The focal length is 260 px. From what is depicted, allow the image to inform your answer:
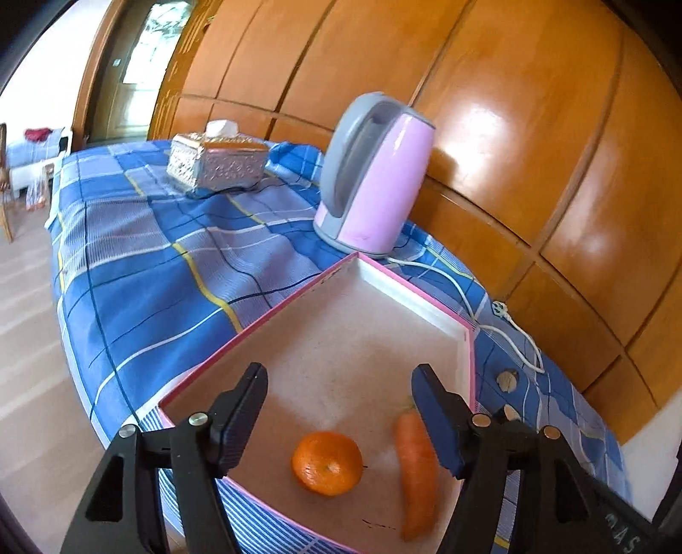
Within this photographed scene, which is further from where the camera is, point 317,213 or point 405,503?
point 317,213

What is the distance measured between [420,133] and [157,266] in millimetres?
365

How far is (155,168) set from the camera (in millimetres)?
403

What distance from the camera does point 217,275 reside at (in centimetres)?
24.6

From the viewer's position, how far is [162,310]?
0.591 feet

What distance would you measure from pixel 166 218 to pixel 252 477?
33.0 cm

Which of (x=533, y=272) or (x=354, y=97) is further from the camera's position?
(x=354, y=97)

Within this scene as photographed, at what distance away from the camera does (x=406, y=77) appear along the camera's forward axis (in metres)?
0.42

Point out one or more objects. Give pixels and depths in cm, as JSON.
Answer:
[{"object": "silver tissue box", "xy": [217, 160], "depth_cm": 35.5}, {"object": "pink kettle", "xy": [373, 174], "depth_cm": 32.9}, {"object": "pink-rimmed tray", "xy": [277, 318], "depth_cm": 20.6}, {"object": "carrot", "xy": [415, 464], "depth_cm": 14.3}]

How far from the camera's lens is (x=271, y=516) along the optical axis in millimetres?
105

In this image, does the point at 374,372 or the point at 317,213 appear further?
the point at 317,213

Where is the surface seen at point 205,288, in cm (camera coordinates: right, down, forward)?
(-12.6, -0.8, 22.5)

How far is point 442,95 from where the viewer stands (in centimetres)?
40.8

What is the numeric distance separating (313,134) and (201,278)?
0.56 metres

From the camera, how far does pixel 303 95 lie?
1.842 feet

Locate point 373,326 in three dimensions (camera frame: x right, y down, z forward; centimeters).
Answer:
(3.8, 3.2, 28.0)

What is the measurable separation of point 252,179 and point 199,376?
437 mm

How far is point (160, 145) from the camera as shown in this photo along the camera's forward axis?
1.764ft
